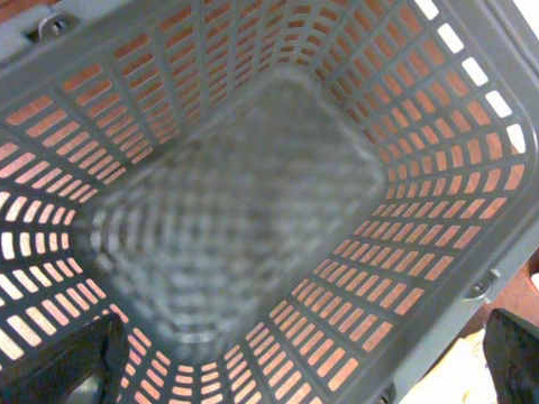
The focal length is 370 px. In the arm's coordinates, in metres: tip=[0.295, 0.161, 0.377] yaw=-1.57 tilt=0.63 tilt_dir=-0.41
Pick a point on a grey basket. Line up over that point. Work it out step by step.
Grey basket: pixel (274, 175)
Spot straight below the gripper: (223, 262)
Gap right in the image ≈ 0.061 m
Gap up in the image ≈ 0.111 m
Image right, in the arm's axes = (cos(yaw), sin(yaw)) = (cos(-1.57), sin(-1.57)) = (0.001, -1.000)
Image up, in the arm's axes = (-sin(yaw), cos(yaw)) = (1.000, 0.001)
Move = gap right · image right + gap up · image up = 0.061 · (0.001, -1.000) + 0.111 · (1.000, 0.001) = (0.111, -0.061) m
Goal = tip + move = (0.295, 0.161) + (0.111, -0.061) = (0.406, 0.100) m
Distance to move = √(0.111² + (-0.061)²) = 0.127 m
Already lined up (within 0.02 m)? 0.127 ≥ 0.02, so no
